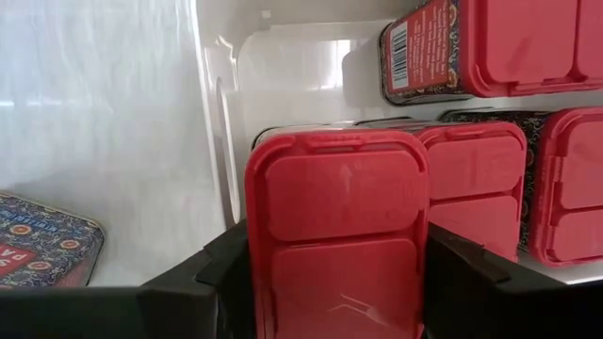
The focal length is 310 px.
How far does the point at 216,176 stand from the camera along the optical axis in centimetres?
17.8

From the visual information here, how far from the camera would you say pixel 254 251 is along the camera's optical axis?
75mm

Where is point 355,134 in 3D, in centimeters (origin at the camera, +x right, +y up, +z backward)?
(1.2, 0.9, -7.3)

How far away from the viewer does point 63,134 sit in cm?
16.1

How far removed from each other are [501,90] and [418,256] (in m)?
0.07

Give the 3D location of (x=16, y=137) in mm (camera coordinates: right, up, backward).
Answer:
(-151, 17, -158)

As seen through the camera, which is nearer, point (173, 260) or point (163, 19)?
point (163, 19)

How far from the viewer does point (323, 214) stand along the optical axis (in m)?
0.07

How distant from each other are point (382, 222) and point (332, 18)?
5.50 inches

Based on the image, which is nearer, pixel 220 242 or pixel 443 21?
pixel 220 242

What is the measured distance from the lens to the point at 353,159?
2.84 inches

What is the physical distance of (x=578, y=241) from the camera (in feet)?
0.41

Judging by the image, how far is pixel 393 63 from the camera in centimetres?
16.2

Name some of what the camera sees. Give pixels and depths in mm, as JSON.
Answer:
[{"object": "red box", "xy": [340, 234], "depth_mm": 75}]

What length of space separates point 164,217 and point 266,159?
133mm

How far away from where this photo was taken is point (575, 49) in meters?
0.11

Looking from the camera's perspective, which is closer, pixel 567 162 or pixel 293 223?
pixel 293 223

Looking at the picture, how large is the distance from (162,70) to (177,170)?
0.06m
